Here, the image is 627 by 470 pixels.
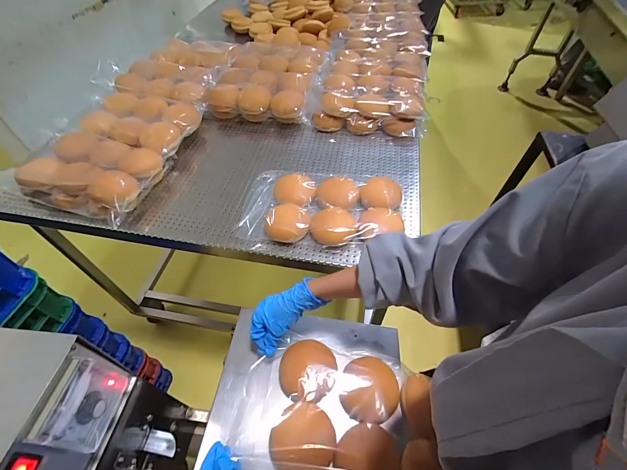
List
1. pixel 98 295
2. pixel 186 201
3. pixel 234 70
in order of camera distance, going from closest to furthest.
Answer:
1. pixel 186 201
2. pixel 234 70
3. pixel 98 295

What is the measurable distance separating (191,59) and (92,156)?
0.499 metres

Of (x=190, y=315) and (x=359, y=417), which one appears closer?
(x=359, y=417)

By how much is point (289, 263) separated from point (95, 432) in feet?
1.285

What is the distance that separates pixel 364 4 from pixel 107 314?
179.2 cm

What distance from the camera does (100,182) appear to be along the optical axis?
669mm

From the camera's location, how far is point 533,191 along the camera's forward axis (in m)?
0.297

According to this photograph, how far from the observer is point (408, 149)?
2.728ft

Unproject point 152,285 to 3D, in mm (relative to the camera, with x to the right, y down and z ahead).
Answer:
(-690, 215, 1323)

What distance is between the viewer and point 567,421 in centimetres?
18.2

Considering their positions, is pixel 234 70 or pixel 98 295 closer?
pixel 234 70

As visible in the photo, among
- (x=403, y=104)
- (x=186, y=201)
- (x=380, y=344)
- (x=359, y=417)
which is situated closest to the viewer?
(x=359, y=417)

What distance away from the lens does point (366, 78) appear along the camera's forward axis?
0.928 metres

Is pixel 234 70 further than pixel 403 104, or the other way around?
pixel 234 70

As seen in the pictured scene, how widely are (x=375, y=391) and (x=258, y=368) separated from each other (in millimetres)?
205

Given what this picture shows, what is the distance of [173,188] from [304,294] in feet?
1.612

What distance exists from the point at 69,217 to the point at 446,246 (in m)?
0.790

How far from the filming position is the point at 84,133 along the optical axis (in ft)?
2.481

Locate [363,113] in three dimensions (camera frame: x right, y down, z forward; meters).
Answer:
(0.139, -0.335, 0.852)

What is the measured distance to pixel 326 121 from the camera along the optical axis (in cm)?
87.5

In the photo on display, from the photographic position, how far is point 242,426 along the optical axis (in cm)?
48.7

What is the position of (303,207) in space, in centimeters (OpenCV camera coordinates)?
(-2.3, -6.1, 67.9)

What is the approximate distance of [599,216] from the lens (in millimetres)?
239
